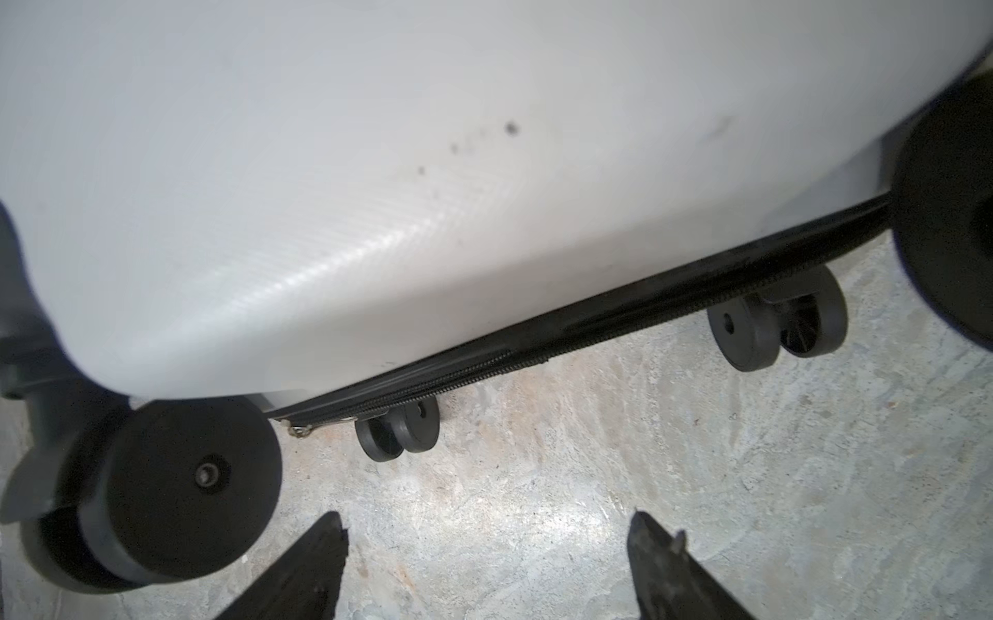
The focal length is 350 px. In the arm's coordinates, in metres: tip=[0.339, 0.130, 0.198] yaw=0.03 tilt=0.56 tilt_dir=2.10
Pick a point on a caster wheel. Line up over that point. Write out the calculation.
Caster wheel: at (177, 507)
Where the gripper would land: (542, 406)
Gap right in the picture ≈ -0.091 m
Gap up in the picture ≈ 0.001 m
Picture right, in the arm's axes = (cos(yaw), sin(yaw)) = (cos(0.03), sin(0.03)) = (1.000, 0.030)
Picture up, in the arm's axes = (-sin(yaw), cos(yaw)) = (-0.030, 1.000)
Move = gap right · picture right + gap up · picture up = -0.091 · (1.000, 0.030) + 0.001 · (-0.030, 1.000) = (-0.091, -0.002) m
New position = tip + move = (0.339, 0.130) + (-0.091, -0.002) = (0.248, 0.128) m
Distance to move = √((-0.091)² + (-0.002)²) = 0.091 m
Already lined up (within 0.02 m)? 0.091 ≥ 0.02, so no
